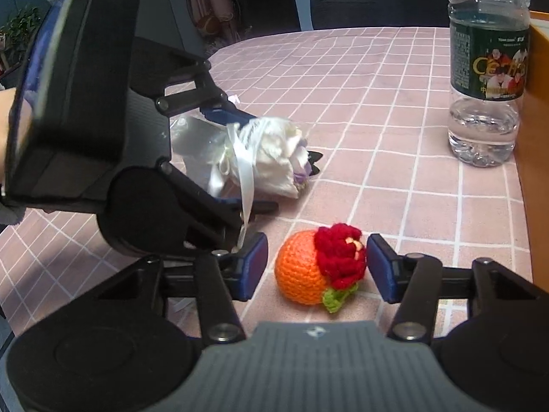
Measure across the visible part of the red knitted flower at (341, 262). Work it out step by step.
Real size: about 3.4 cm
Edge pixels: (336, 223), (345, 289)
Size in the image = sqrt((345 - 336)^2 + (289 - 223)^2) = 67 px
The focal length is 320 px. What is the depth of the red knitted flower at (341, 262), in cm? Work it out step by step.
Depth = focal length * real size / size in the image = 320 * 3.4 / 67 = 16.2 cm
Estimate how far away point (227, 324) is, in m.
0.063
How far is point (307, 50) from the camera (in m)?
0.585
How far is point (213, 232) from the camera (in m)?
0.165
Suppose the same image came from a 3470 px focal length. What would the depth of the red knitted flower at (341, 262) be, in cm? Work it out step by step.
Depth = focal length * real size / size in the image = 3470 * 3.4 / 67 = 176.1 cm
